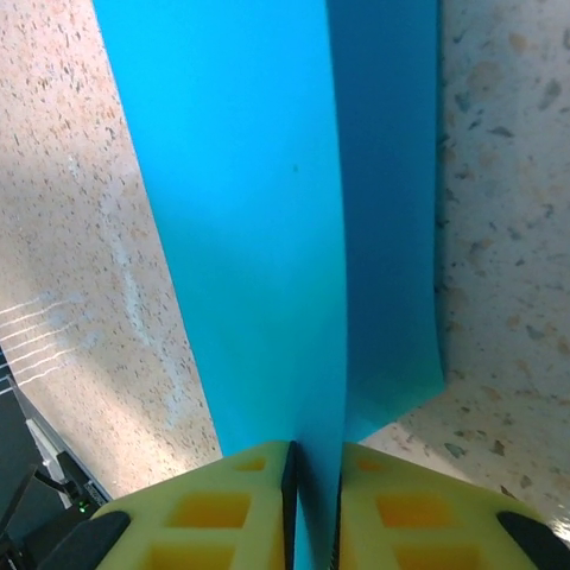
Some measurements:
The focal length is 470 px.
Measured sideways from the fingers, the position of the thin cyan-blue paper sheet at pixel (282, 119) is 0.5 cm to the left.
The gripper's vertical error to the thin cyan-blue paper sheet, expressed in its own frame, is 6.3 cm up.
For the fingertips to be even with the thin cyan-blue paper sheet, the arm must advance 1.7 cm.
